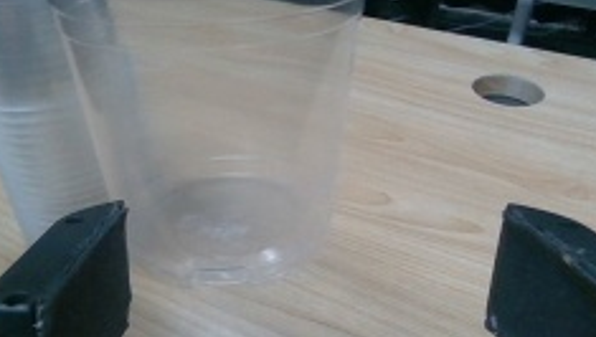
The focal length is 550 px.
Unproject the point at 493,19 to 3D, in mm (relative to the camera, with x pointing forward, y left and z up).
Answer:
(2086, -695, 531)

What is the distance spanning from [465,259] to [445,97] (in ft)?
0.554

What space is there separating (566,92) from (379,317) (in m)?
0.265

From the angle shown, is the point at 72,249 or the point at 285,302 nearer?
the point at 72,249

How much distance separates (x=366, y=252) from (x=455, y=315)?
53mm

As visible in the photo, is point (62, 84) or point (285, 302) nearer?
point (62, 84)

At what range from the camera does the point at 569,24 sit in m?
1.976

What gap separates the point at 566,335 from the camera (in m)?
0.083

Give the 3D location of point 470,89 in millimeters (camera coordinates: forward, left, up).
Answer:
(421, -125, 57)

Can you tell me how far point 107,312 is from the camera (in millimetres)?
86

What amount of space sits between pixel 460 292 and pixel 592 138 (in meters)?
0.176

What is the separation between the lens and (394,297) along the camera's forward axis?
0.831 feet

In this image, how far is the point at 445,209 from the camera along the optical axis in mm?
307

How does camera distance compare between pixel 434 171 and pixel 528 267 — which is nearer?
pixel 528 267

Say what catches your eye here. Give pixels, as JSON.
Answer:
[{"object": "held cup", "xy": [226, 140]}]

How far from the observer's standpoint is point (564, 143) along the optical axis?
0.363m

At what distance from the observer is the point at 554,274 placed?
87 mm

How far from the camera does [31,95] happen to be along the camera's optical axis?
21.2 centimetres
